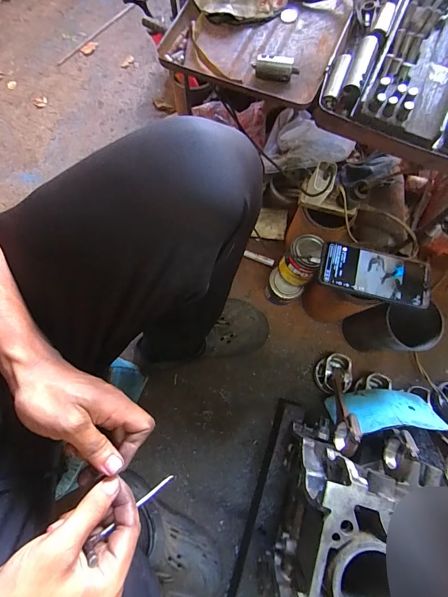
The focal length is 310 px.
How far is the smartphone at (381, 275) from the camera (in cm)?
47.9
